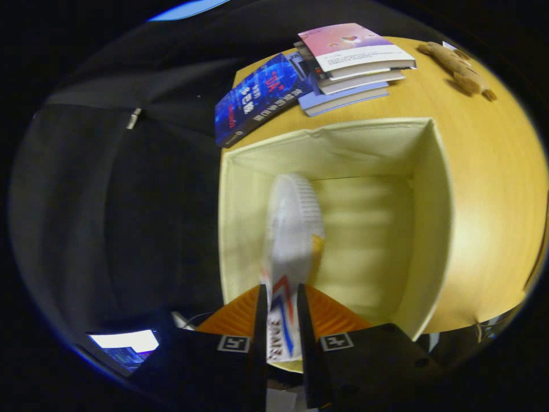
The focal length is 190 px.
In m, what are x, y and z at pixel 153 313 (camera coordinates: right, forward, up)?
(-0.553, 0.568, -0.536)

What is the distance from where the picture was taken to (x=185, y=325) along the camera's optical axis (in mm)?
608

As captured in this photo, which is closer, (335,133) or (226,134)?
(335,133)

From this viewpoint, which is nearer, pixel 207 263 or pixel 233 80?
pixel 233 80

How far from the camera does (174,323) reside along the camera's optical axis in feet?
2.035

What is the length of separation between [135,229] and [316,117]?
2.519 feet

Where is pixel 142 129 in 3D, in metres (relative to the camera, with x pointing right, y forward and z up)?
(-0.607, 0.627, 0.405)

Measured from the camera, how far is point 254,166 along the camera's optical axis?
9.34 inches

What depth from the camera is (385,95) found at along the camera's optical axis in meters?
0.239

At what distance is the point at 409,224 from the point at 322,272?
18.5cm

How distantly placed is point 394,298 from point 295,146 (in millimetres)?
310

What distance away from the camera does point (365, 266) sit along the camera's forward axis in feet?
0.886

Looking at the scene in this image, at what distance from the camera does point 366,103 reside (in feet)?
0.870

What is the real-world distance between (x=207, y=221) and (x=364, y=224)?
0.733m

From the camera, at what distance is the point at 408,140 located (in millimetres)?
121

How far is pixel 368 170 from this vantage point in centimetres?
22.8

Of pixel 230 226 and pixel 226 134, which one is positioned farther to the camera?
pixel 226 134

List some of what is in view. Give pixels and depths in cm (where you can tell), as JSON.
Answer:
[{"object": "wooden table", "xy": [489, 171]}, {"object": "blue book", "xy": [257, 97], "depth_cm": 34.7}, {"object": "small brown plush toy", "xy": [458, 68]}, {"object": "pale yellow fabric storage box", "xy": [429, 228]}, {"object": "lit screen", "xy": [126, 343]}, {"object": "white shoe", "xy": [291, 223]}]
